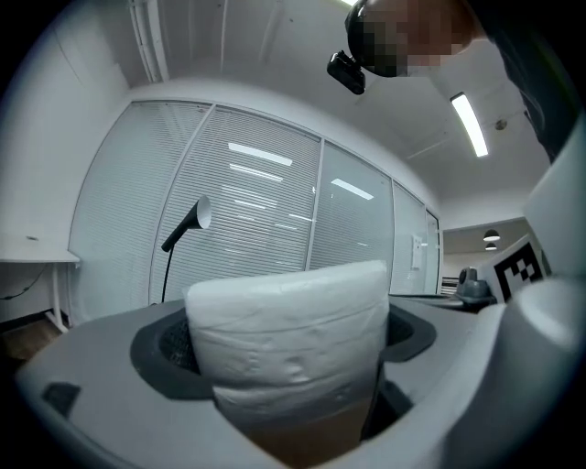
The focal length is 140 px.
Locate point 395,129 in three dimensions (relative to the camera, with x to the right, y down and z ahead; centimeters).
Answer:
(176.9, -179.6, 172.5)

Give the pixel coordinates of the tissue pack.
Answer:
(288, 341)

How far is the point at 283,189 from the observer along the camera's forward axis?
39.54 inches

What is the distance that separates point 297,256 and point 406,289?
1.575m

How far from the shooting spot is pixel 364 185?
1.311 meters

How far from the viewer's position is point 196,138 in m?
0.805

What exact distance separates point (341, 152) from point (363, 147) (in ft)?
1.370

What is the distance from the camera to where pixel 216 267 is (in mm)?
792

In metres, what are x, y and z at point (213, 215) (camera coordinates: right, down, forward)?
(-0.510, -0.113, 0.819)

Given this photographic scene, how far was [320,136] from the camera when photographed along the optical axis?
3.851 ft

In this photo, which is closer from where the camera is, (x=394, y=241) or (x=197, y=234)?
(x=197, y=234)

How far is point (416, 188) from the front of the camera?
177.6cm

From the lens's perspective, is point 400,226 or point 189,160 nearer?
point 189,160

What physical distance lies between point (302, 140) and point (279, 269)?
113.2 cm

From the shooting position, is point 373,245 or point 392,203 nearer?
point 373,245

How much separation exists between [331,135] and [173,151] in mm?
1449

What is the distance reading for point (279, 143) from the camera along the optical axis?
1041 mm

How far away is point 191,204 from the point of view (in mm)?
774
